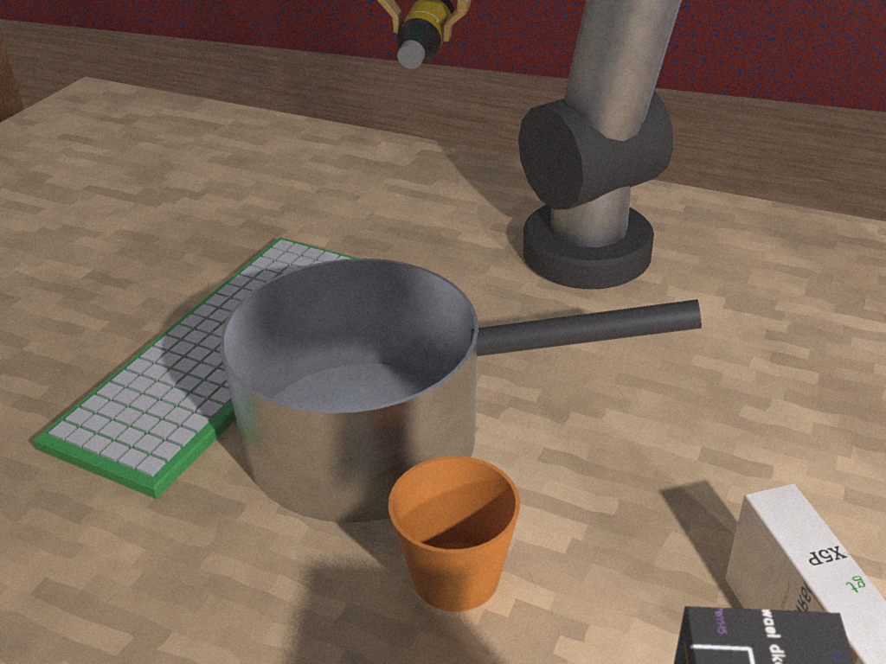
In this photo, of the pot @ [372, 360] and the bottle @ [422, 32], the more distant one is the bottle.
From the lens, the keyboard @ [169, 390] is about 86.8 centimetres away.
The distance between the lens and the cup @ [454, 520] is 72.7 centimetres.
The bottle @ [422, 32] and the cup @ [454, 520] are 65.5 centimetres apart.
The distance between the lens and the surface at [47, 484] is 80.0 centimetres.
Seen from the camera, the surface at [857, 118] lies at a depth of 301.3 centimetres.
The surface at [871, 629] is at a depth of 56.8 centimetres.
